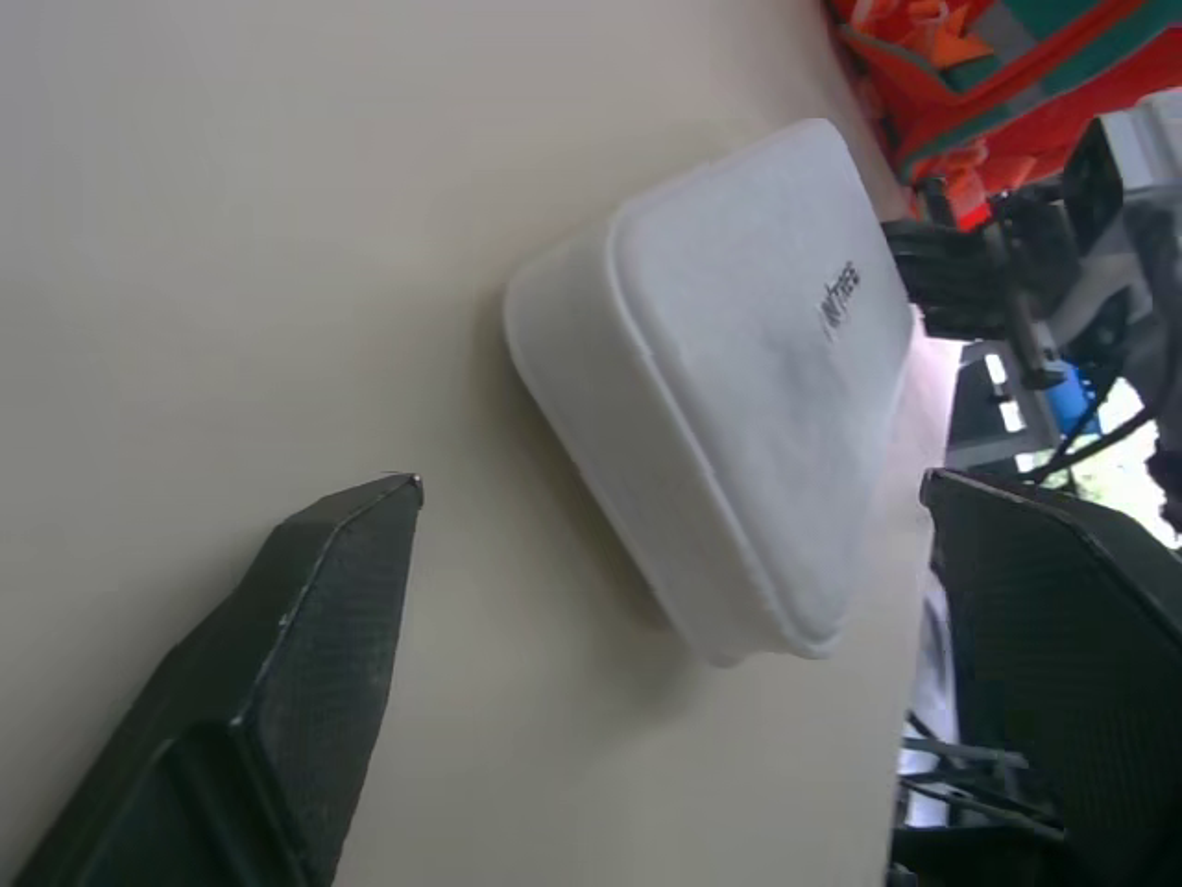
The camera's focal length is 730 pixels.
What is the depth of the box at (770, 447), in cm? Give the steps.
True size ≈ 7.7 cm
Edge pixels: (650, 191), (847, 609)
Size in the image = √((847 − 650)² + (609 − 191)²) = 462 px
Distance from the camera = focal length × true size / size in the image = 730 × 7.7 / 462 = 12.2 cm
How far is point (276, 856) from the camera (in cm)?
6.0
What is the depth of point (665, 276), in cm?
10.7
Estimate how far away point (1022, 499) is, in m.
0.079
